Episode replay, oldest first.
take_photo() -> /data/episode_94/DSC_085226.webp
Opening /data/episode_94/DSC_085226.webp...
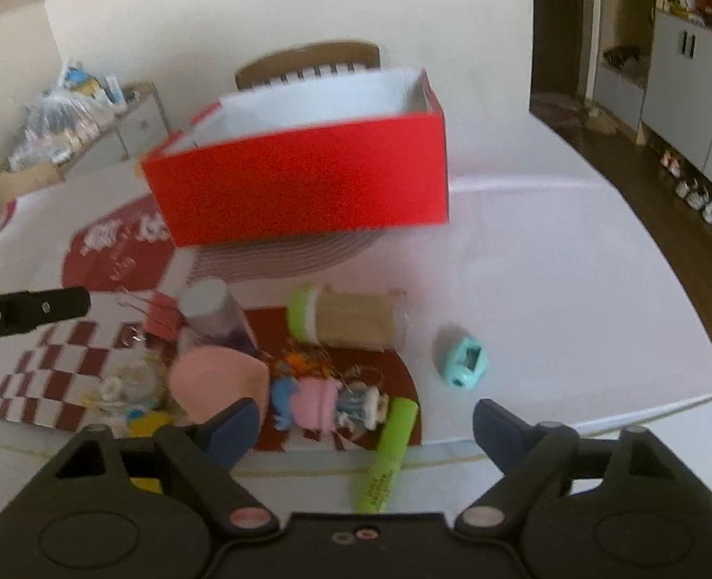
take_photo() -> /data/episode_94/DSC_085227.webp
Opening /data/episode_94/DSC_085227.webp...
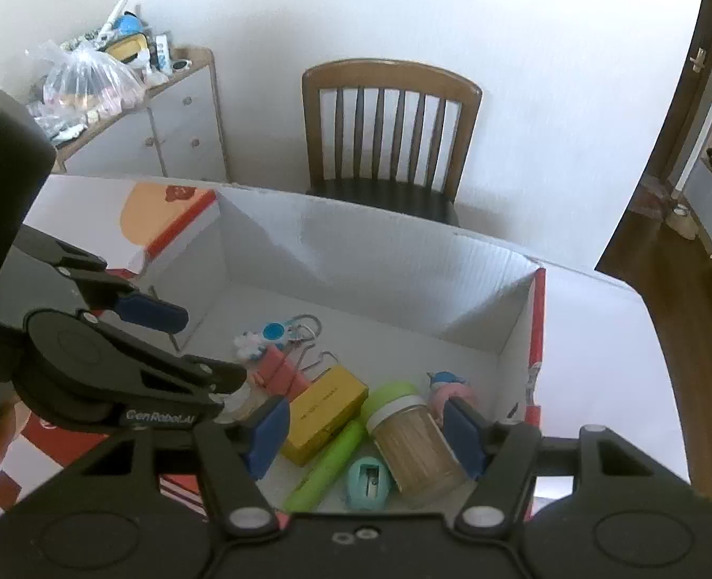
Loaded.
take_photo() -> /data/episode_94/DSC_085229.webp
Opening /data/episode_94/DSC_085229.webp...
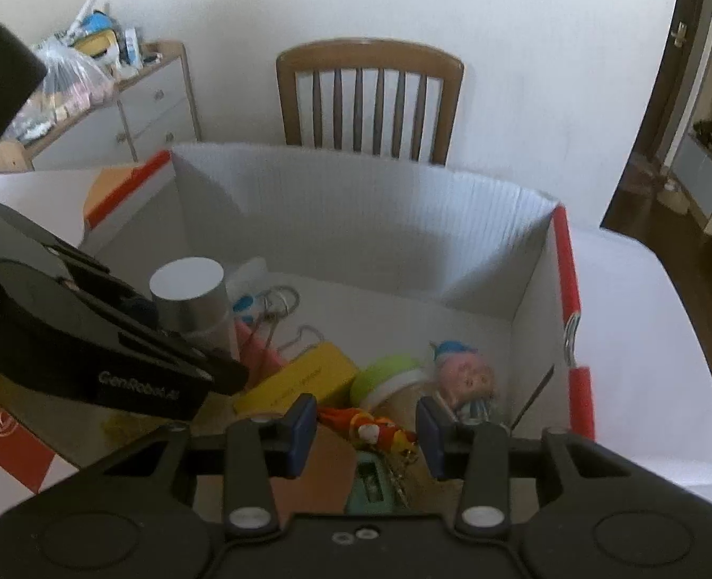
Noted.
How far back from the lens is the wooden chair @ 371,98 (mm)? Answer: 957mm
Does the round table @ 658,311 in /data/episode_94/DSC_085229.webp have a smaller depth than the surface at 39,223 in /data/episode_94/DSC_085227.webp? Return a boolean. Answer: true
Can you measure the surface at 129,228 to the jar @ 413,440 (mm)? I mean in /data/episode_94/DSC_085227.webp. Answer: 433mm
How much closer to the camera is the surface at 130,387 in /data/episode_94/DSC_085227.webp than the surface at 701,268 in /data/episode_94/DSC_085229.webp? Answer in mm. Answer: 1371mm
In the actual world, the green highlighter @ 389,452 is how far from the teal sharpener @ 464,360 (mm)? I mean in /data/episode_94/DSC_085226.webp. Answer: 81mm
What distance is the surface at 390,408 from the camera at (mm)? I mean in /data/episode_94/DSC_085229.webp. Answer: 194mm
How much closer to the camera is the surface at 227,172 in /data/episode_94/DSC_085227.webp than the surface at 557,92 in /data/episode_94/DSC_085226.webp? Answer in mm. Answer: 1263mm
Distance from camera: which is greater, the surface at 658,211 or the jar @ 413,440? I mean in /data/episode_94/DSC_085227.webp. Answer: the surface at 658,211
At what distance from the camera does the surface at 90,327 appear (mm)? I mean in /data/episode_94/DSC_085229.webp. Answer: 94mm
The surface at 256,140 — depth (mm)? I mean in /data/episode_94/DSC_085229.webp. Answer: 1118mm
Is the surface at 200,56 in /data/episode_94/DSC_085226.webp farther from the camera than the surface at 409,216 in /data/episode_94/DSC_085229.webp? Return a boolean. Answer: true
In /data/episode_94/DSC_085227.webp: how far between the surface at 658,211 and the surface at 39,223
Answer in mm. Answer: 2815mm
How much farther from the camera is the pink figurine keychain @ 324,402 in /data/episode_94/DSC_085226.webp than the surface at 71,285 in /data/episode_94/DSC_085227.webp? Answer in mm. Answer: 93mm
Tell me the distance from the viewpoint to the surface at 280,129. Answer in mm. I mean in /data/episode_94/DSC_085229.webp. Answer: 1081mm
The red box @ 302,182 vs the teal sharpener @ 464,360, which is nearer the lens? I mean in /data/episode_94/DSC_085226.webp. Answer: the teal sharpener
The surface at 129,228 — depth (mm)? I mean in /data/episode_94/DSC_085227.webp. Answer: 451mm
